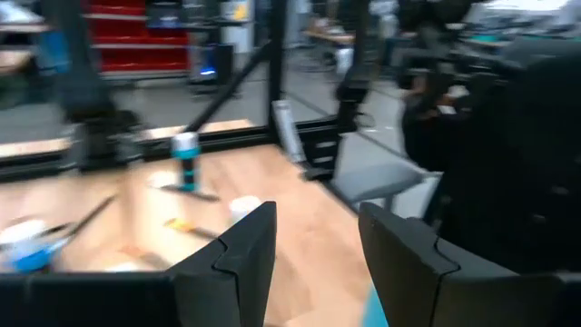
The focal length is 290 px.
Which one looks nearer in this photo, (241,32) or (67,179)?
(67,179)

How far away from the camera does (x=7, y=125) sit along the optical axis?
2533mm

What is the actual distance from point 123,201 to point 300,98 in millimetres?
3620

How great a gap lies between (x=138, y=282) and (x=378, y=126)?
140.61 inches

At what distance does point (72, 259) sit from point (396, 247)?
43.1 cm

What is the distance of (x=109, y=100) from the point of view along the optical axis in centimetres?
52.6

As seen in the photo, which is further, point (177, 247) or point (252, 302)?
point (177, 247)

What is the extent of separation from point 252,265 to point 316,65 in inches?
206.21

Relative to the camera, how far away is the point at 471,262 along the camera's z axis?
0.203 ft

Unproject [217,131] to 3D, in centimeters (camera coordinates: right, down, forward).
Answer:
(-18.7, -8.7, 72.9)

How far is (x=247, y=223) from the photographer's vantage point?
0.09 meters

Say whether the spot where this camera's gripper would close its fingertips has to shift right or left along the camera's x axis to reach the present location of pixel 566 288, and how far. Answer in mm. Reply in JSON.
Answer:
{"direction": "right", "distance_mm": 22}

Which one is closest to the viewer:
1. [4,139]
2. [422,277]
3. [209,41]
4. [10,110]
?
[422,277]

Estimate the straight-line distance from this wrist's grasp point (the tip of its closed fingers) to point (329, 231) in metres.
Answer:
0.36

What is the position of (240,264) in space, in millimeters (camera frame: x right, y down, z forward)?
(-11, 21, 63)

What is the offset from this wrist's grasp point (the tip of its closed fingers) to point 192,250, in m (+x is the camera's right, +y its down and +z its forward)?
(-0.146, 0.095, 0.287)

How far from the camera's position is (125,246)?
393mm

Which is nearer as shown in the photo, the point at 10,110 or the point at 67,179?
the point at 67,179

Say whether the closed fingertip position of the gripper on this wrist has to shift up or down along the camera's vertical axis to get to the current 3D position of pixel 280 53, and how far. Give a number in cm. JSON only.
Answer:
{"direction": "up", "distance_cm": 26.3}

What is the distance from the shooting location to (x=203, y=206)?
484 mm

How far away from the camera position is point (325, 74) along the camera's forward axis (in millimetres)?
4850

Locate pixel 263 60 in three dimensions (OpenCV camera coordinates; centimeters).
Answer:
(-6.3, -22.8, 63.3)

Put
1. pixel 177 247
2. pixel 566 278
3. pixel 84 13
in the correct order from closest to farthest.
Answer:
pixel 566 278, pixel 177 247, pixel 84 13

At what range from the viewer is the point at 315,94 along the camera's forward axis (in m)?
4.13

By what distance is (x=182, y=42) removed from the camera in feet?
12.74

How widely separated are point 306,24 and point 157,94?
2491 millimetres

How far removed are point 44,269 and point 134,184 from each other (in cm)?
25.7
